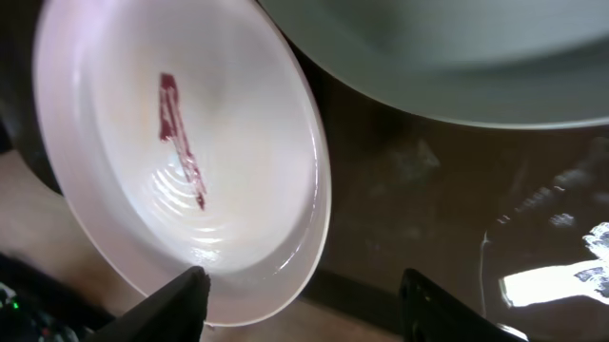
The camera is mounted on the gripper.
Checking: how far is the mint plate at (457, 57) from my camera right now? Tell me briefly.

Close to 0.108 m.

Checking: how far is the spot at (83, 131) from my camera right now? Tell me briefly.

Close to 0.188 m.

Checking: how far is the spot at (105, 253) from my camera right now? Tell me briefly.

Close to 0.196 m.

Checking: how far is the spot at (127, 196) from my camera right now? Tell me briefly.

Close to 0.200 m.

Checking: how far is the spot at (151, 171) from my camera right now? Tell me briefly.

Close to 0.182 m.

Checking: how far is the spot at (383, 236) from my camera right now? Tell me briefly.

Close to 0.150 m.

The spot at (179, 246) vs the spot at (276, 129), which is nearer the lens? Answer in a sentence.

The spot at (276, 129) is nearer.

